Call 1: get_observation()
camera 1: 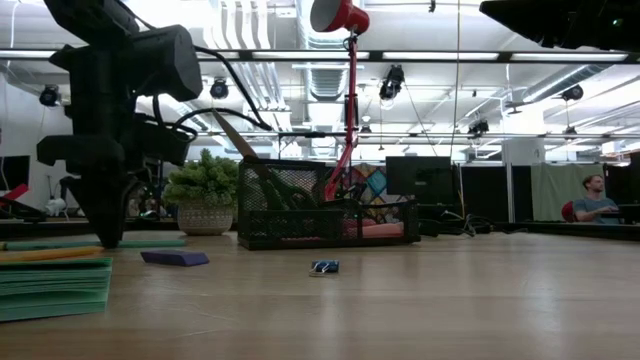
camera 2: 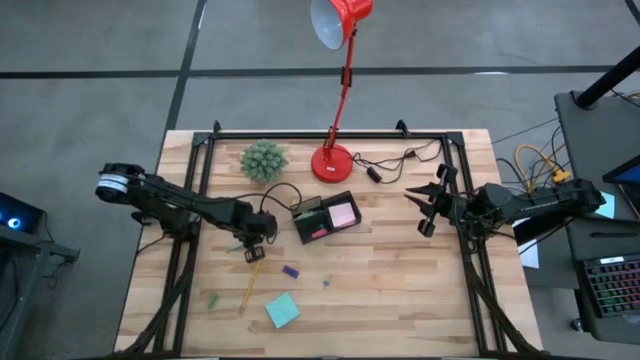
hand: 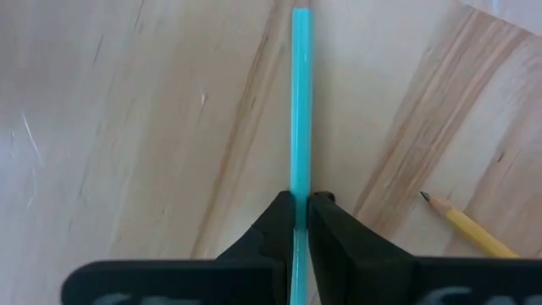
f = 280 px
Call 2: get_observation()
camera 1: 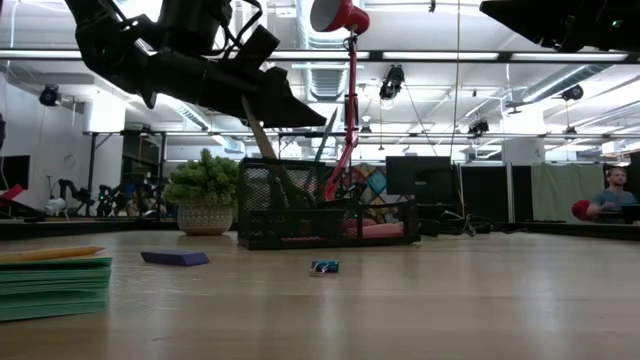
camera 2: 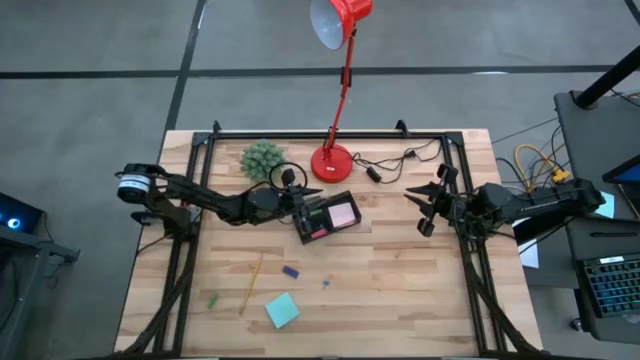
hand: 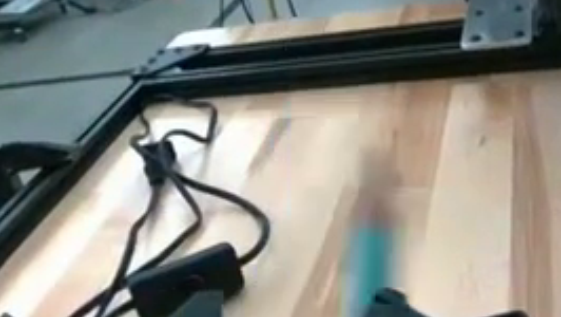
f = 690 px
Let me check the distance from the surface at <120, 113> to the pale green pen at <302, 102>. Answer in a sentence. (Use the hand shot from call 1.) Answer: A straight line from the surface at <120, 113> to the pale green pen at <302, 102> would be 2.7 inches long.
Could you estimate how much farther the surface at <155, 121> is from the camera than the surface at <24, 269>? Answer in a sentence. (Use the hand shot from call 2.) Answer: The extra depth of the surface at <155, 121> over the surface at <24, 269> is 5.8 inches.
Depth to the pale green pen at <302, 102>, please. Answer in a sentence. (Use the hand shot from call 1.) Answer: The depth of the pale green pen at <302, 102> is 3.8 inches.
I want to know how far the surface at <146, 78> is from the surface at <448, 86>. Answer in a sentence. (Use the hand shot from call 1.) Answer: The estimated distance from the surface at <448, 86> to the surface at <146, 78> is 4.3 inches.
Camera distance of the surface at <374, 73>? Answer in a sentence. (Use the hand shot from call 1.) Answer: From where the picture was taken, the surface at <374, 73> is about 3.9 inches away.
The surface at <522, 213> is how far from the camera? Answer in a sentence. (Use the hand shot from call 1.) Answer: The depth of the surface at <522, 213> is 4.6 inches.
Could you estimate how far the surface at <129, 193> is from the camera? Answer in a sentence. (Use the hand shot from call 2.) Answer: The camera sees the surface at <129, 193> at a depth of 19.9 inches.
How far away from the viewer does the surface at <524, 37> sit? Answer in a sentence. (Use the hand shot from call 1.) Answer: The depth of the surface at <524, 37> is 3.8 inches.
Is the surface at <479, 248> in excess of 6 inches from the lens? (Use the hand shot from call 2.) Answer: Yes
